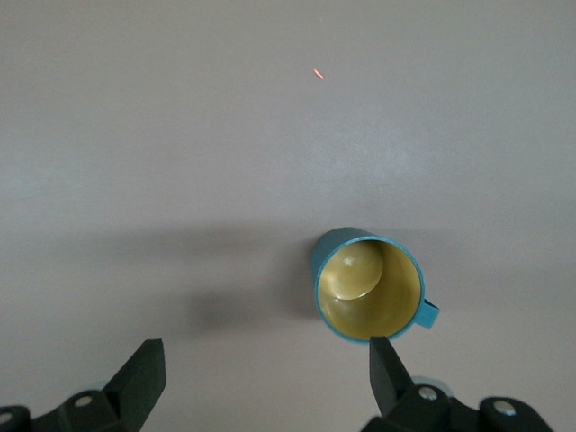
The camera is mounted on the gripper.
how far away is point (x=175, y=26) from the camera in this shot
Report lengths in millimeters. Leave out the unit. 340
What's the distance to point (x=516, y=182) from the camera position? Report lengths in millimeters. Leave out the unit. 348
Let me know whether point (x=197, y=307) is farther from the camera than 160 mm. Reply YES or NO. YES.
Find the distance between point (x=168, y=354) and the camera. Report lengths in millimeters. Leave out the unit. 361
